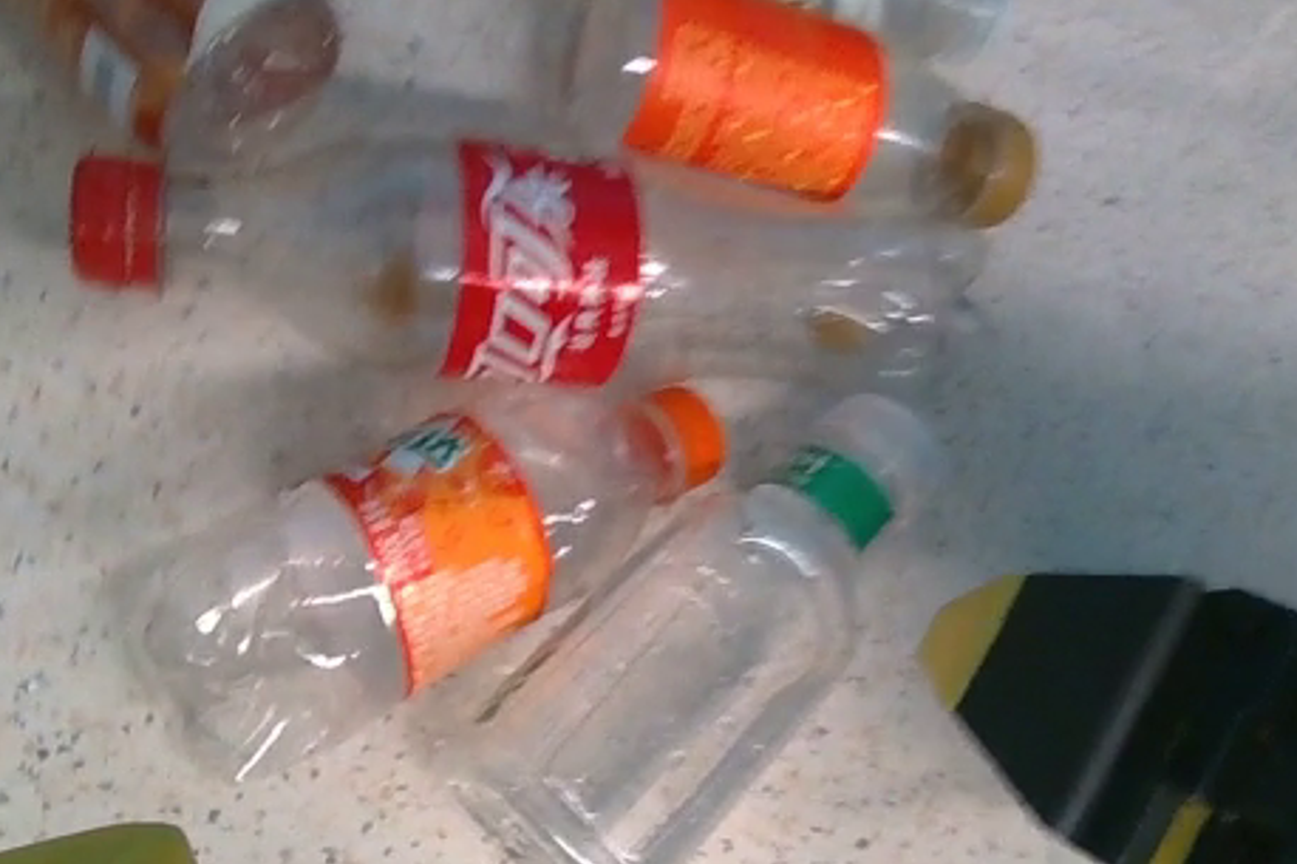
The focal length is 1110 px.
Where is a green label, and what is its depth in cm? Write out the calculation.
Location: (828, 477)
Endpoints: (796, 454), (882, 527)
Apparent span = √((882 − 796)² + (527 − 454)²) = 113 px
Physical span ≈ 3.2 cm
Distance from the camera = focal length × physical span ÷ apparent span = 1110 × 3.2 ÷ 113 = 31.4 cm
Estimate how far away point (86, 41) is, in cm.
23.6
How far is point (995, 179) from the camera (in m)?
0.364
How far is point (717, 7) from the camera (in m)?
0.297
